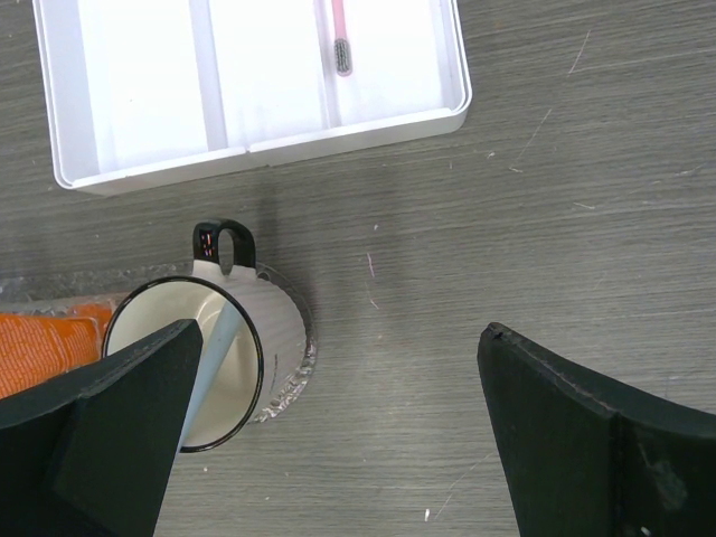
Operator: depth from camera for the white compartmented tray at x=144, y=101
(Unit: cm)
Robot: Maybe 34.3 cm.
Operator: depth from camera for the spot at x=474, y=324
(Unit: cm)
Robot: Maybe 31.6 cm.
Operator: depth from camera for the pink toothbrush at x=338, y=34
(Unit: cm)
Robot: Maybe 32.5 cm.
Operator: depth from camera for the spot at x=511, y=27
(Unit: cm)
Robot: Maybe 31.0 cm.
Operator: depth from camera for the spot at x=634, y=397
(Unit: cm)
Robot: Maybe 8.9 cm.
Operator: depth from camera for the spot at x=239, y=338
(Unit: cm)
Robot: Maybe 23.7 cm.
